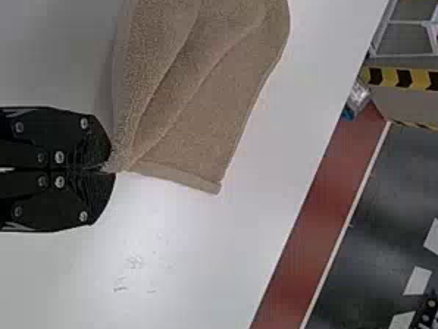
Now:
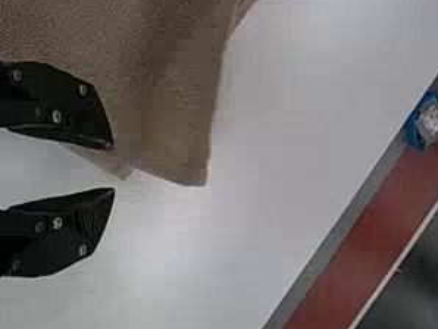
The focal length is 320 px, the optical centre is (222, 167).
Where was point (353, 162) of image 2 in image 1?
[311, 150]
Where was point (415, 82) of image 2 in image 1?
[342, 89]
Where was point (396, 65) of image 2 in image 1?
[328, 81]
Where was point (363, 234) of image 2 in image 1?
[317, 200]
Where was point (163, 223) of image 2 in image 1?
[206, 217]
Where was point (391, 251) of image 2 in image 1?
[342, 210]
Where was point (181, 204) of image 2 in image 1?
[215, 202]
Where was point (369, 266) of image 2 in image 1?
[326, 227]
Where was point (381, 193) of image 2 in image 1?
[325, 162]
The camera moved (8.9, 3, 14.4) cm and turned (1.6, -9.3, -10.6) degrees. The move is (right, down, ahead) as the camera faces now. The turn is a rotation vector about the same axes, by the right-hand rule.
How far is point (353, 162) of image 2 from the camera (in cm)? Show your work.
In image 1: (311, 150)
Lens distortion: small
Corrected for the turn = (311, 150) rotated by (-1.6, 9.3, 10.6) degrees = (371, 181)
Parallax in y = 181 − 162 = 19 px
Pixels from centre = 181 − 167 = 14 px
Depth = (focal length × move down − pixels from centre × move ahead) / parallax = (320 × 3 − 14 × 14.4) / 19 = (960 − 201.6) / 19 = 758.4 / 19 = 39.9 cm
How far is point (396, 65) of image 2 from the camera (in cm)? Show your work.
In image 1: (328, 81)
Lens distortion: small
Corrected for the turn = (328, 81) rotated by (-1.6, 9.3, 10.6) degrees = (403, 112)
Parallax in y = 112 − 65 = 47 px
Pixels from centre = 112 − 167 = -55 px
Depth = (focal length × move down − pixels from centre × move ahead) / parallax = (320 × 3 − (-55) × 14.4) / 47 = (960 − (-792)) / 47 = 1752 / 47 = 37.3 cm
